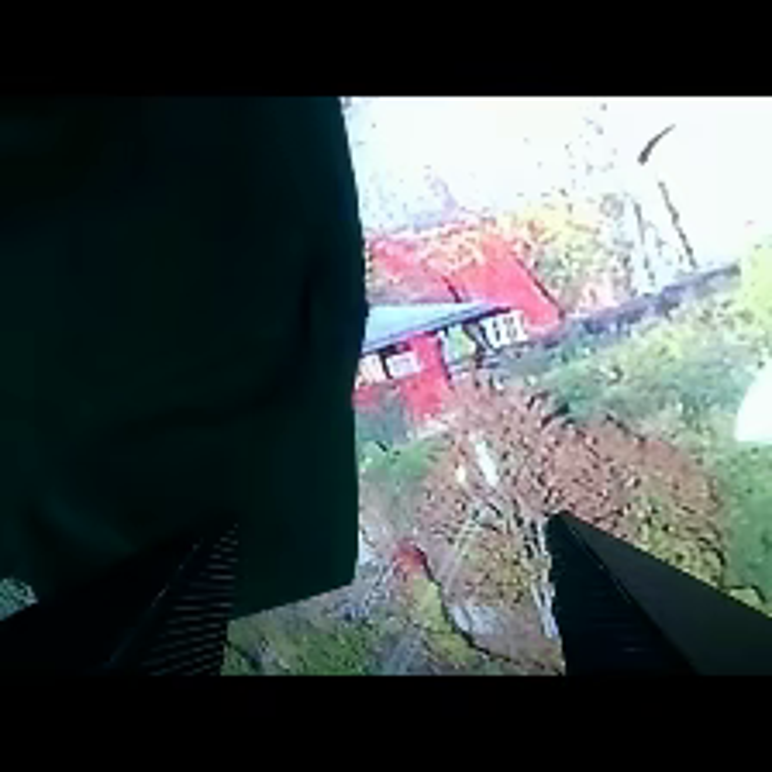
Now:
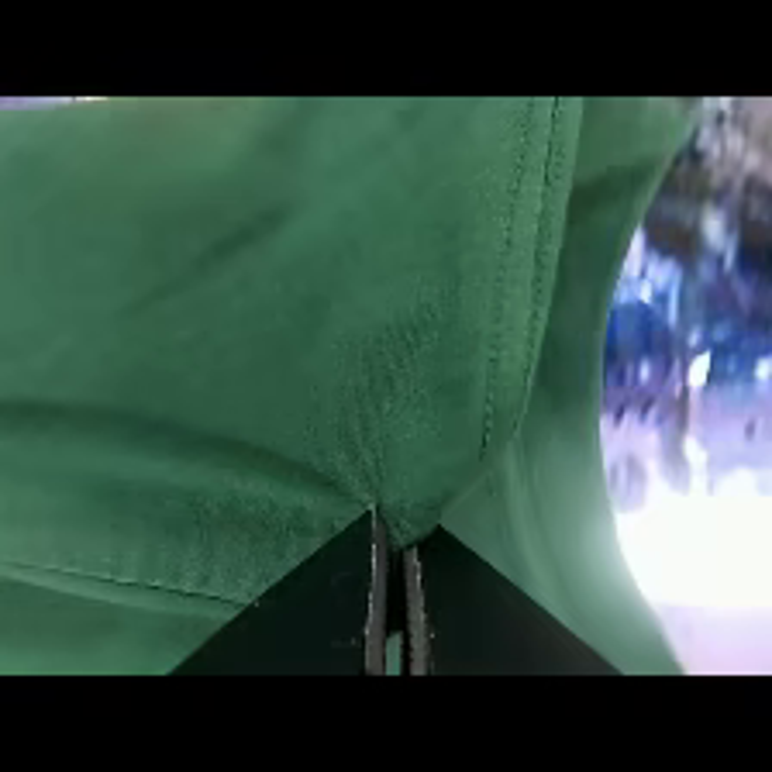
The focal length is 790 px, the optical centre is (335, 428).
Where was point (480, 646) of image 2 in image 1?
on the gripper
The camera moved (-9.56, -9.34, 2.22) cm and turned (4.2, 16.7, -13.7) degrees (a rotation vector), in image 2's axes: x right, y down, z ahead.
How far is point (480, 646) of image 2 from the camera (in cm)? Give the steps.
Match in image 1: it moves with the camera, so can't triangulate
Depth by eye ≈ 11.0 cm
